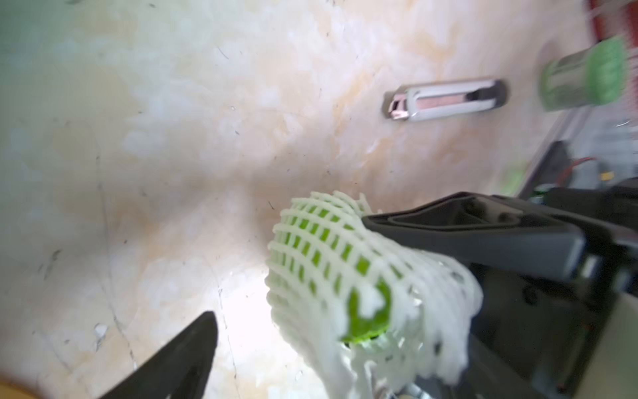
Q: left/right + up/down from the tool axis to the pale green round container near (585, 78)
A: Go 0.305 m to the right and 0.086 m up.
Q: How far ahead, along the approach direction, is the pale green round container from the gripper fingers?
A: Looks like 0.226 m.
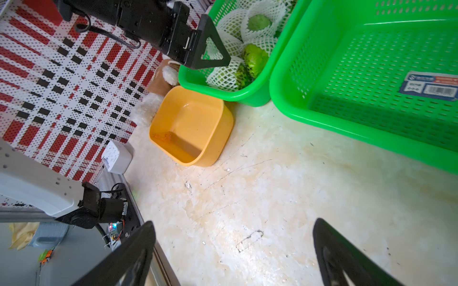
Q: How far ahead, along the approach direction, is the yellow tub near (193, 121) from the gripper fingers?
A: Looks like 0.371 m.
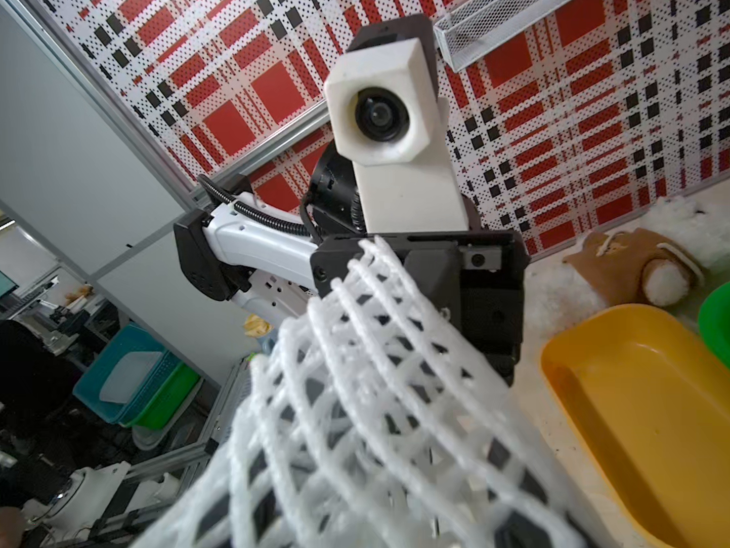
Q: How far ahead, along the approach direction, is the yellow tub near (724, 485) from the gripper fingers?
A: Looks like 0.147 m.
